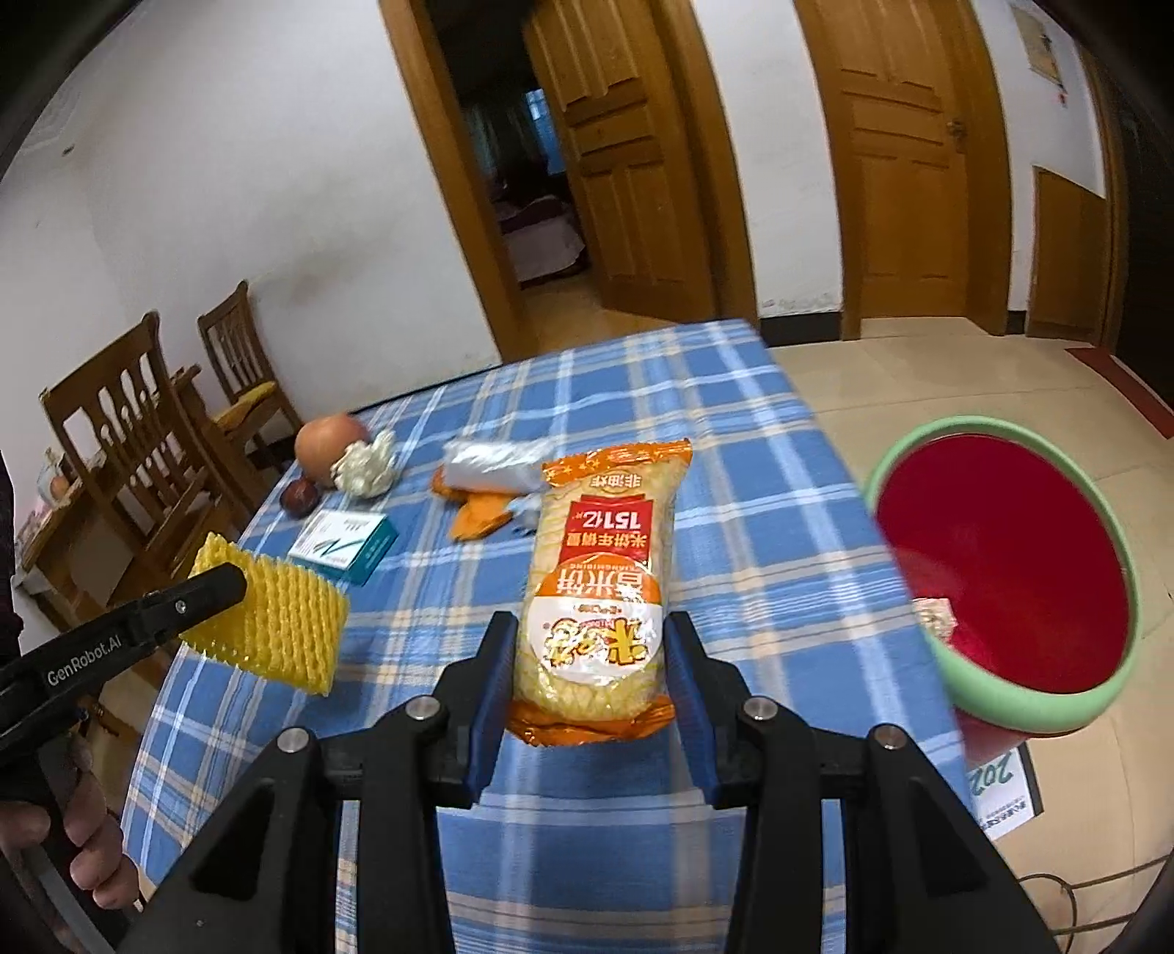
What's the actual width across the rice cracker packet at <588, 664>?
I'd put it at 0.037 meters.

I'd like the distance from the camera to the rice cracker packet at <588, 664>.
0.106 meters from the camera.

